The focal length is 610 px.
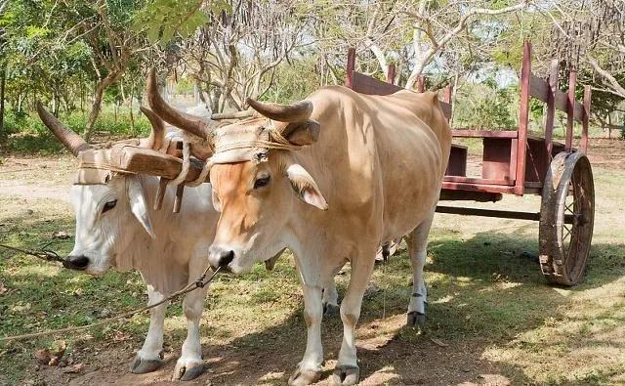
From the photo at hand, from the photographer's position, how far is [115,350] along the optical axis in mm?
4105

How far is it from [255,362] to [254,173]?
153 centimetres

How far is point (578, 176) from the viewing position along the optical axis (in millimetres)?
5887

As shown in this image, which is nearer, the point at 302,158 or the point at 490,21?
the point at 302,158

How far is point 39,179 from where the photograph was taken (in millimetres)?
12328

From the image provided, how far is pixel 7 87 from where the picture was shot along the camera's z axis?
2430 cm

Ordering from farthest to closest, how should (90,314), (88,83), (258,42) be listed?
(88,83) > (258,42) > (90,314)

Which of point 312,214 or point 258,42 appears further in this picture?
point 258,42

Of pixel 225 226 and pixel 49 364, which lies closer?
pixel 225 226

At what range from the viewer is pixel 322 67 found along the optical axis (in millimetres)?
17672

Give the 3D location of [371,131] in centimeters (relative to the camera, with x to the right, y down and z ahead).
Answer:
(35, -36, 364)

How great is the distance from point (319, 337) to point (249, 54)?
17.2 meters

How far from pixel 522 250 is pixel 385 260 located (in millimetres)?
1768

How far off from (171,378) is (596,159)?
19.2 meters

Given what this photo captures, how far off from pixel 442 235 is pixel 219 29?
8.71 metres

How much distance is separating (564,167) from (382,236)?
2.38 m

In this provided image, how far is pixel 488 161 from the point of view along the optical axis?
5645 millimetres

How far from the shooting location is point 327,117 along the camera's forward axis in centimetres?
348

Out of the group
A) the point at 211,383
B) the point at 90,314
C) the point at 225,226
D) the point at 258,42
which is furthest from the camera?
the point at 258,42

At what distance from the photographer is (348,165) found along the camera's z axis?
3.43 meters

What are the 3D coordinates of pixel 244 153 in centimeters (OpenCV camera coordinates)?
(-33, -19, 297)

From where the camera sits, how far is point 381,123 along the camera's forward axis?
12.9ft

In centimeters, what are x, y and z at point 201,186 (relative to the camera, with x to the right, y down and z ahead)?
(-68, -4, 379)
